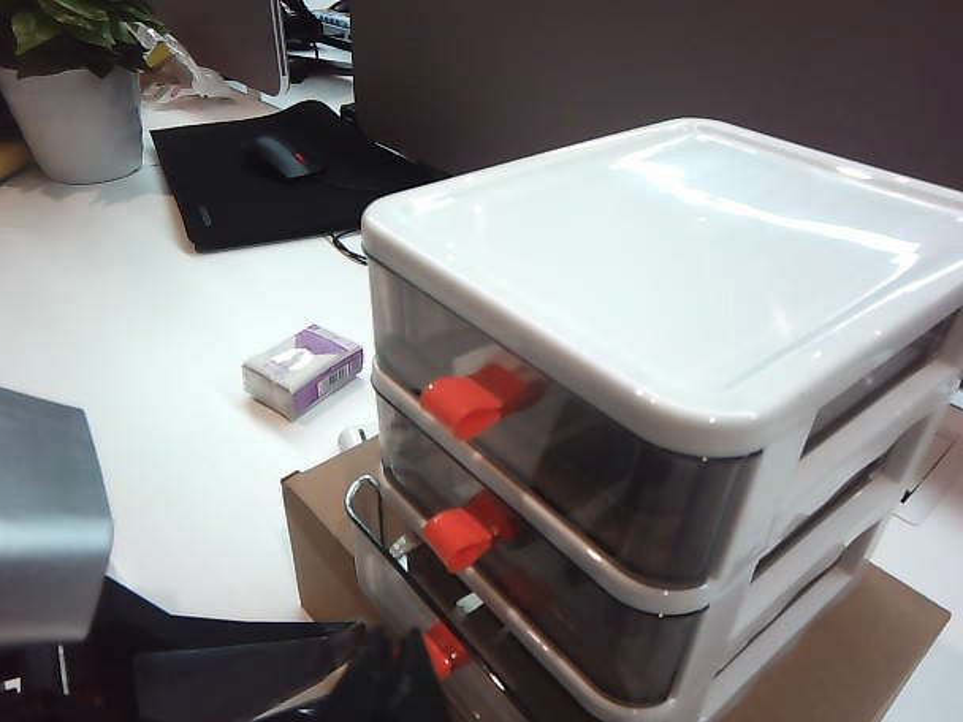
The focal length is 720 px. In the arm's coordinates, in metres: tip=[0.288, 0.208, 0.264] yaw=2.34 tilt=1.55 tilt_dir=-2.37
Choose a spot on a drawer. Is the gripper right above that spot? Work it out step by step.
Drawer: at (662, 269)
Going straight down, the gripper lands: below the picture
Error right in the picture ≈ 0.058 m
Error up in the picture ≈ 0.115 m
Picture right, in the arm's axes = (cos(yaw), sin(yaw)) = (cos(2.34), sin(2.34)) = (-0.696, 0.718)
Picture up, in the arm's axes = (-sin(yaw), cos(yaw)) = (-0.718, -0.696)
Move = error right × picture right + error up × picture up = 0.058 × (-0.696, 0.718) + 0.115 × (-0.718, -0.696) = (-0.123, -0.038) m
Target = tip + move = (0.288, 0.208) + (-0.123, -0.038) = (0.165, 0.170) m
Distance to move = √((-0.123)² + (-0.038)²) = 0.129 m
Lined up (within 0.02 m)? 0.129 ≥ 0.02, so no
